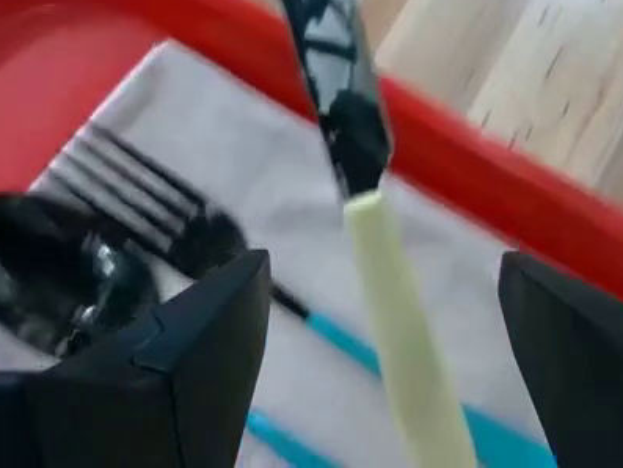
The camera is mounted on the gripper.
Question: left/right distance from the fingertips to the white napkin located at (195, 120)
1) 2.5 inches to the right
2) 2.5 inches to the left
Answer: 2)

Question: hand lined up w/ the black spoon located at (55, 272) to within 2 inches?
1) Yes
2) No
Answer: 2)

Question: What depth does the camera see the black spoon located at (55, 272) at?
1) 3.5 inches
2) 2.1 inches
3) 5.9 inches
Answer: 3)

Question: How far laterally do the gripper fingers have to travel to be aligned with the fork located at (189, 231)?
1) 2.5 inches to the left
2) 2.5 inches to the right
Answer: 1)

